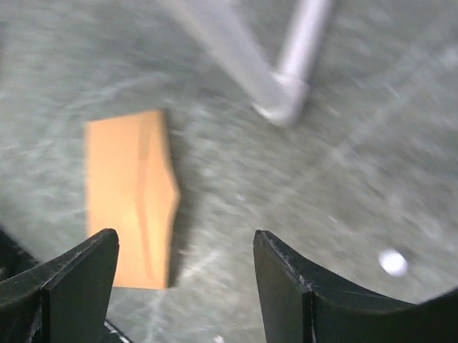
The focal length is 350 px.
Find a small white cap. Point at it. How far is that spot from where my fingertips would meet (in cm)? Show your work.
Where the fingertips would meet: at (185, 237), depth ≈ 14.9 cm
Small white cap: at (392, 261), depth ≈ 32.6 cm
Ahead = object depth - fingertip depth = 32.6 - 14.9 = 17.7 cm
Right of the fingertips ≈ 18.5 cm
Down from the fingertips ≈ 4.5 cm
Distance = √(ahead² + right² + down²) = √(17.7² + 18.5² + 4.5²) = 26.0 cm
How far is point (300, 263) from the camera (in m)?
0.10
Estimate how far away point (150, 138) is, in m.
0.44
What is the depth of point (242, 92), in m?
0.40
